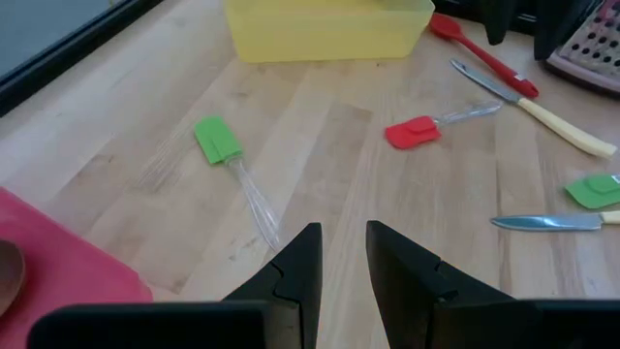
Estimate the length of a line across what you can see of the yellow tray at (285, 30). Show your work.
Physical span ~ 23.5 cm
Opposite edges: (231, 31), (421, 31)
Span in pixels = 421 - 231 = 190 px
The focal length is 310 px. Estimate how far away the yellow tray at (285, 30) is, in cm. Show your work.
Depth = focal length * physical span / span in pixels = 310 * 23.5 / 190 = 38.3 cm
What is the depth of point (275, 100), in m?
0.358
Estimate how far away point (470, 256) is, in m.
0.266
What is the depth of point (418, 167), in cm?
31.8
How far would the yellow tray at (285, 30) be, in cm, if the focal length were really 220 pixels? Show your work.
Depth = focal length * physical span / span in pixels = 220 * 23.5 / 190 = 27.2 cm
